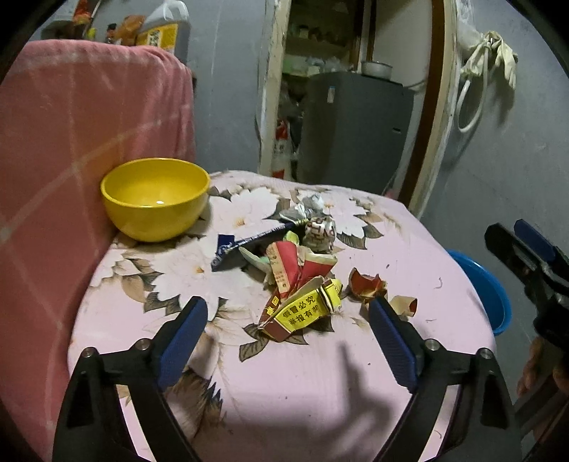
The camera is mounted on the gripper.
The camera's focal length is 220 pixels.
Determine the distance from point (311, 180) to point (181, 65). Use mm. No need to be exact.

Roughly 1101 millimetres.

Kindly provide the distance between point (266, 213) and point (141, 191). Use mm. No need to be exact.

Roughly 186 millimetres.

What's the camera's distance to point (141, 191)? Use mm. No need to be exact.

Roughly 255 millimetres.

